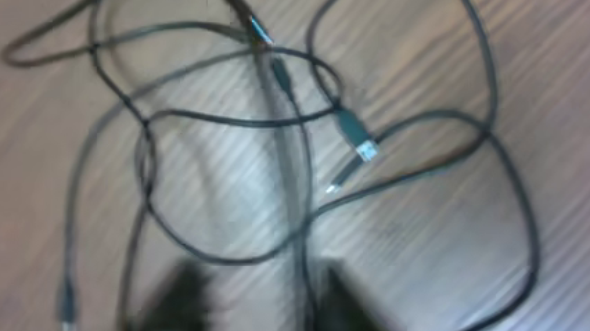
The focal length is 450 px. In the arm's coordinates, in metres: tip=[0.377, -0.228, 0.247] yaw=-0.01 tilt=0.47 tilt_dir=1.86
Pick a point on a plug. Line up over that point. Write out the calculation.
Plug: pixel (358, 144)
Where the gripper would land: (321, 166)
Offset right in the picture ≈ 0.028 m
Offset up in the picture ≈ 0.017 m
Picture right, in the arm's axes = (cos(yaw), sin(yaw)) = (cos(-0.01), sin(-0.01)) = (1.000, -0.010)
Picture up, in the arm's axes = (-sin(yaw), cos(yaw)) = (0.010, 1.000)
Move = offset right × picture right + offset up × picture up = 0.028 × (1.000, -0.010) + 0.017 × (0.010, 1.000) = (0.028, 0.017) m
New position = tip + move = (0.377, -0.228) + (0.028, 0.017) = (0.405, -0.211) m
Distance to move = √(0.028² + 0.017²) = 0.033 m
Lined up before the move (within 0.02 m)? 0.033 ≥ 0.02, so no
